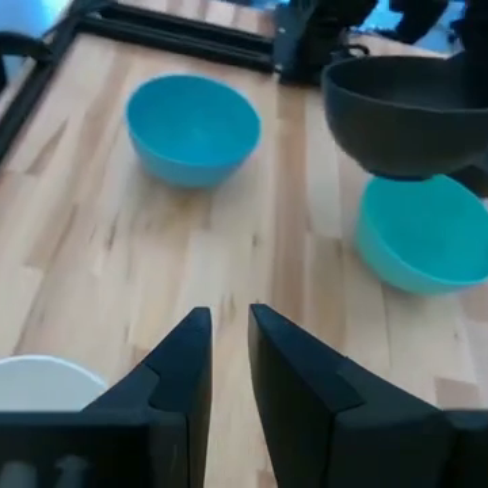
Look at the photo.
1. Seen from the wrist camera, is moving the white bowl at (22, 384) toward the black bowl at (419, 114) a move to the right or to the left? Format: JSON
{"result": "right"}
2. Considering only the image's vertical axis, to reach the white bowl at (22, 384), which way does the black bowl at (419, 114) need to move? Format: JSON
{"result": "down"}
